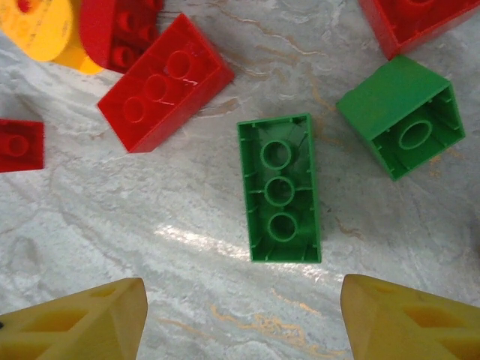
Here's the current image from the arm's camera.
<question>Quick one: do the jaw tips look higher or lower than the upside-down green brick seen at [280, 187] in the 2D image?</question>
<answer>Lower</answer>
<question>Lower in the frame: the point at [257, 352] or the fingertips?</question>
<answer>The point at [257, 352]</answer>
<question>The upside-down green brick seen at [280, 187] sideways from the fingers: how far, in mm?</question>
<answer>Right 17 millimeters</answer>
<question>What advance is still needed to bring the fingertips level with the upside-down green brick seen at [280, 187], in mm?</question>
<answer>Roughly 52 millimeters</answer>
